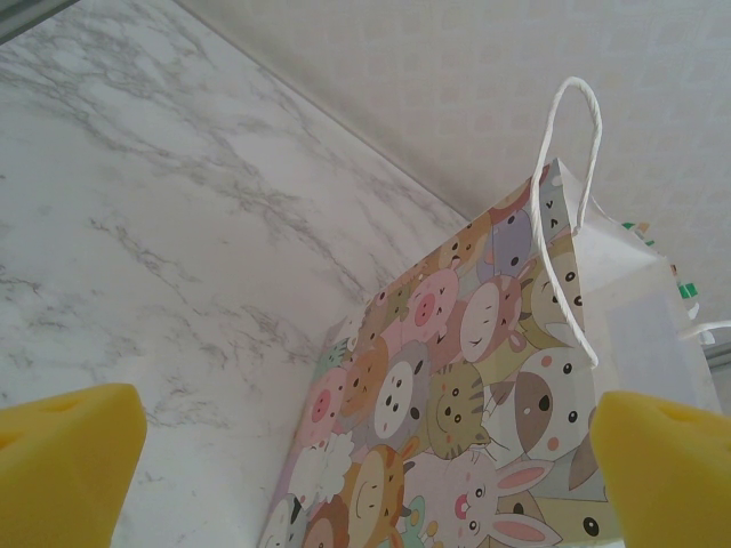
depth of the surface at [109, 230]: 362mm.
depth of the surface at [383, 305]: 364mm.
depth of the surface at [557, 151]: 614mm.
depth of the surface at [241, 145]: 493mm.
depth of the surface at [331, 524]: 262mm.
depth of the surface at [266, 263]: 440mm.
